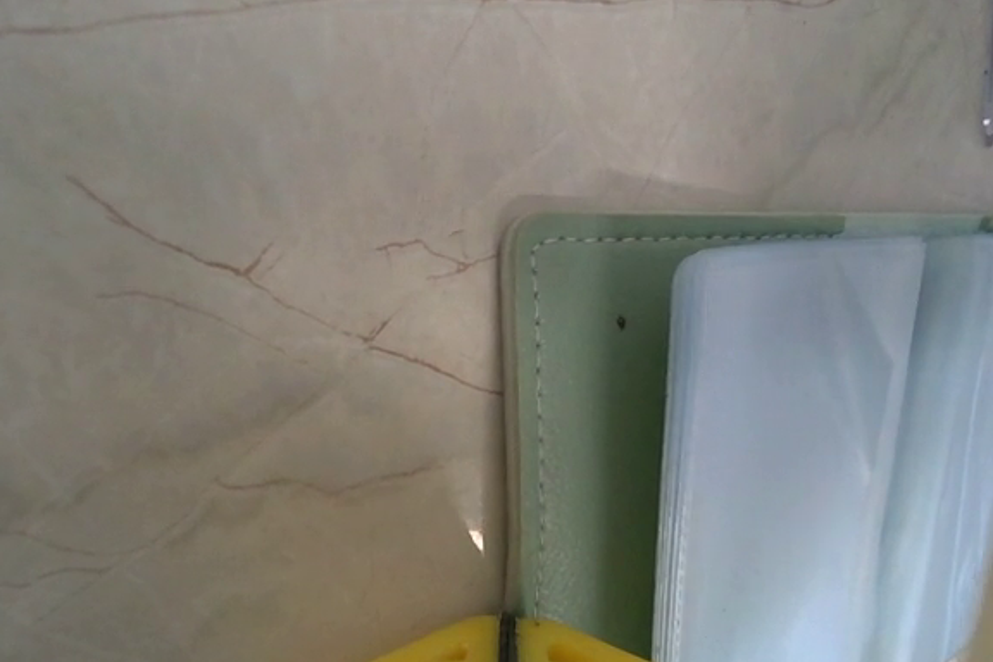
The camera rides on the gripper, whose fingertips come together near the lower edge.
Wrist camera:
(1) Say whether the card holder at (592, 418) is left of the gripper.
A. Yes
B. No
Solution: B
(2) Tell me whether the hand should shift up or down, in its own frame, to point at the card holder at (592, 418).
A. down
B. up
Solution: B
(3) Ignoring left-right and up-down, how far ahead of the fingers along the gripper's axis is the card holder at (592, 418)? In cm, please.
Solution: 1.4 centimetres
